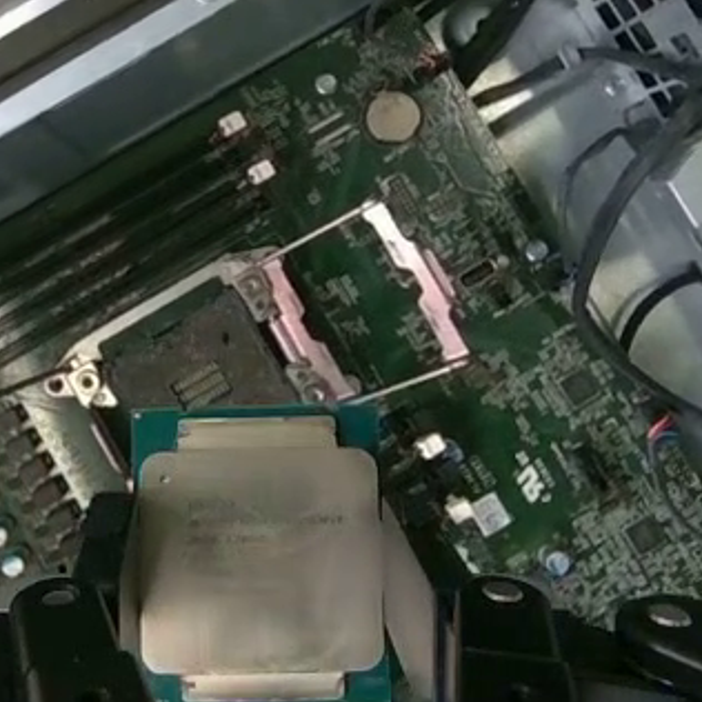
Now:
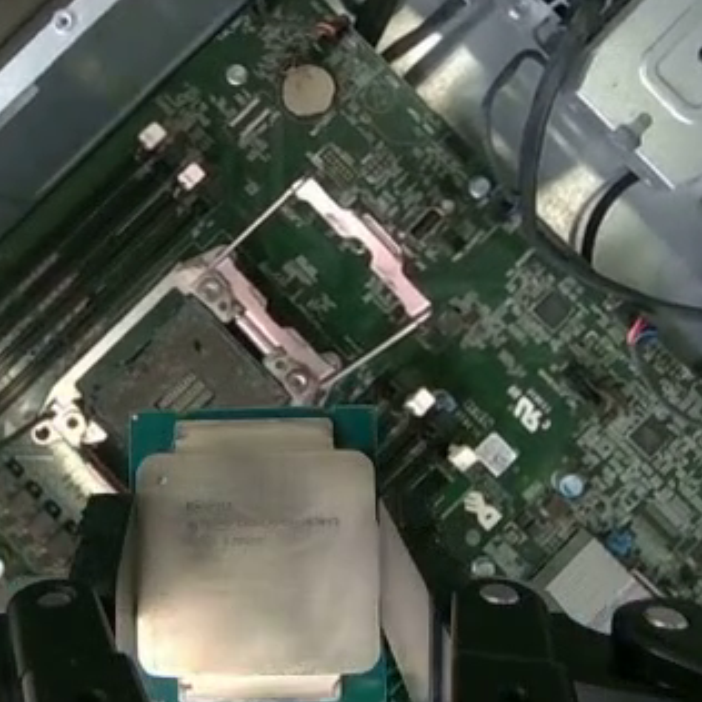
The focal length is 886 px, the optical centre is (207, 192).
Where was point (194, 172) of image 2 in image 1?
[265, 168]
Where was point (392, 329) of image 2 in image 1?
[419, 368]
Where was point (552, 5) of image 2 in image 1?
[650, 90]
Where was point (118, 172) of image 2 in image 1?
[189, 151]
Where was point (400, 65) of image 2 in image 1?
[487, 114]
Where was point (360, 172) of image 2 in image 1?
[424, 208]
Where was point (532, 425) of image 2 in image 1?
[531, 495]
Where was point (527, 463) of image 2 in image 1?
[518, 531]
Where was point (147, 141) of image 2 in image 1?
[226, 127]
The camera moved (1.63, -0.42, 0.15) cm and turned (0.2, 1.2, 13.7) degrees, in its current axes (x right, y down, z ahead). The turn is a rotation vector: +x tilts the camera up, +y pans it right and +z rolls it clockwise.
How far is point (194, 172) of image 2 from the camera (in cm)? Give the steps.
Same point in image 1: (265, 168)
Lens distortion: small
With the camera's turn undone = (265, 168) rotated by (-0.2, -1.2, -13.7) degrees = (240, 160)
Shift in x = 240 - 194 = 46 px
Pixels from centre = 240 - 207 = 33 px
Depth = (focal length * move right - pixels from centre * move ahead) / shift = (886 * 1.63 - 33 * 0.15) / 46 = (1444.18 - 4.95) / 46 = 1439.23 / 46 = 31.3 cm
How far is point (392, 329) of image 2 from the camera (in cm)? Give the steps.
Same point in image 1: (419, 368)
Lens distortion: small
With the camera's turn undone = (419, 368) rotated by (-0.2, -1.2, -13.7) degrees = (436, 317)
Shift in x = 436 - 392 = 44 px
Pixels from centre = 436 - 207 = 229 px
Depth = (focal length * move right - pixels from centre * move ahead) / shift = (886 * 1.63 - 229 * 0.15) / 44 = (1444.18 - 34.35) / 44 = 1409.83 / 44 = 32.0 cm
